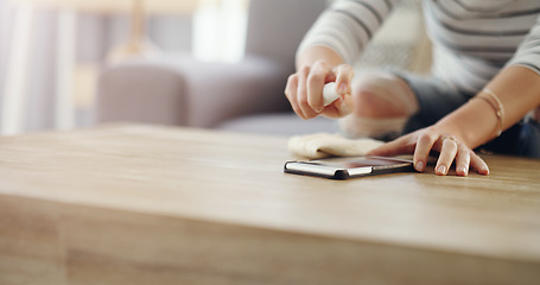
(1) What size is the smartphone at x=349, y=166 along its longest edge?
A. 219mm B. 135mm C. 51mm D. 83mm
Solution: B.
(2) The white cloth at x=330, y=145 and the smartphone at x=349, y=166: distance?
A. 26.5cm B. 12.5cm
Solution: B.
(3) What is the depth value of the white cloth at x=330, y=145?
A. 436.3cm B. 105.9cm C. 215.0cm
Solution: B.
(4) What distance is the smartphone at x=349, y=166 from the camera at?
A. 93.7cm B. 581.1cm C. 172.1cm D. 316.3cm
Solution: A.
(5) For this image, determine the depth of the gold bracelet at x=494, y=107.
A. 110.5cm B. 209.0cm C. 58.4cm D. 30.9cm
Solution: A.
